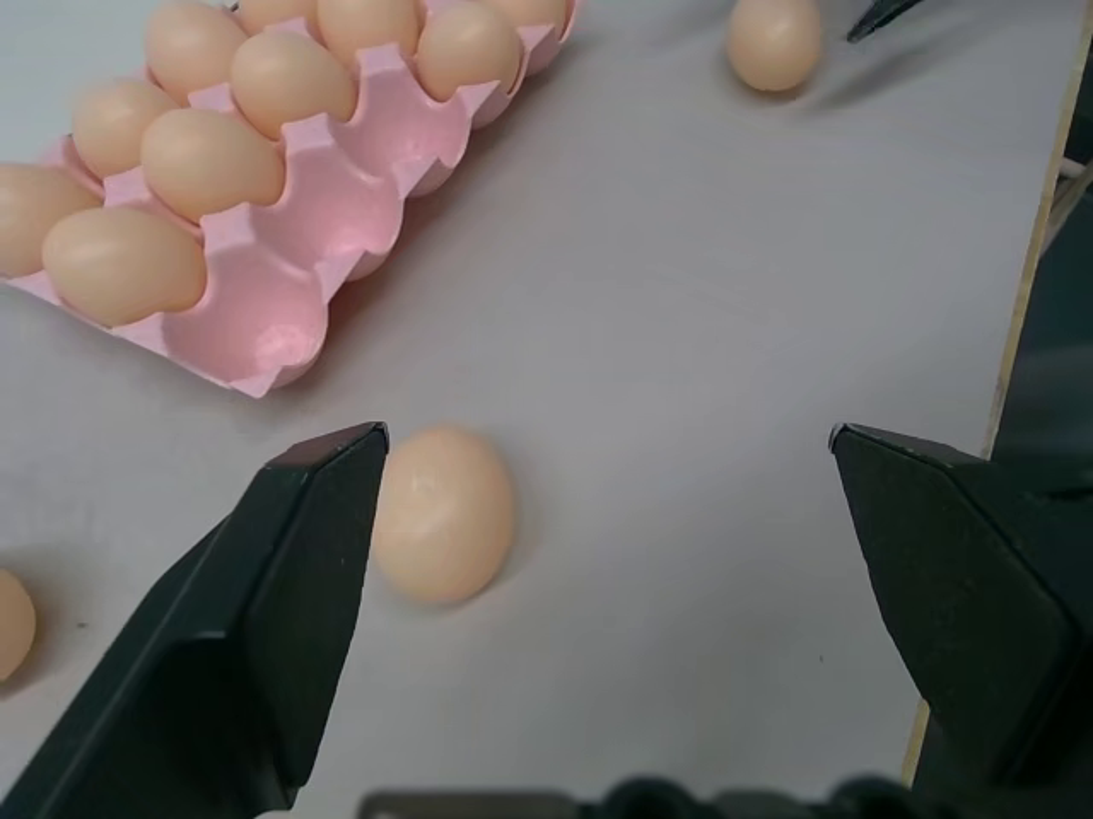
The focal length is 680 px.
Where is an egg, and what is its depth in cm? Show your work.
Position in the image: (446, 511)
Edges: (431, 603), (462, 430)
Apparent span = √((462 − 431)² + (603 − 430)²) = 176 px
Physical span ≈ 4.5 cm
Distance from the camera = focal length × physical span ÷ apparent span = 680 × 4.5 ÷ 176 = 17.4 cm
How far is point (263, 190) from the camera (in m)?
0.223
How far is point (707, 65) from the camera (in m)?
0.291
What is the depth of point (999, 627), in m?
0.066
